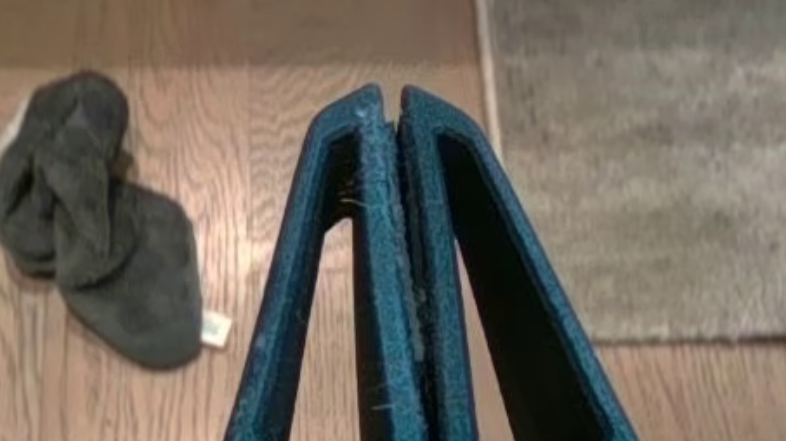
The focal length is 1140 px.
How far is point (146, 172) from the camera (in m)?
0.733
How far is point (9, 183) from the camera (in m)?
0.663
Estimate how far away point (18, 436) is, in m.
0.670
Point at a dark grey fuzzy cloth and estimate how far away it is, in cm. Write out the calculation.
Position in the image: (96, 233)
Edges: (28, 103), (165, 367)
Size in the image = √((165 − 28)² + (367 − 103)²) = 297 px
True size ≈ 17.6 cm
Distance = focal length × true size / size in the image = 1140 × 17.6 / 297 = 67.6 cm
